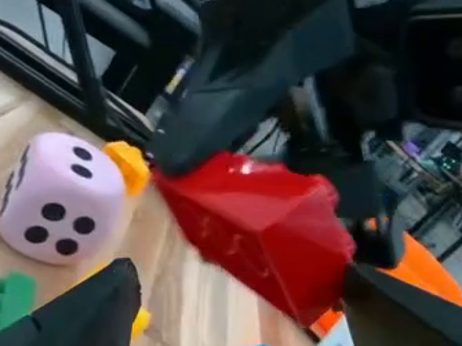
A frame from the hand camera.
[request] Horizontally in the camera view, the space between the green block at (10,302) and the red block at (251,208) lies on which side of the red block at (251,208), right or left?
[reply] left
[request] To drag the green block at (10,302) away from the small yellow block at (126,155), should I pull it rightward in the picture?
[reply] no
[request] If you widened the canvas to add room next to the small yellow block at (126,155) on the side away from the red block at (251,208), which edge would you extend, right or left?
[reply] left
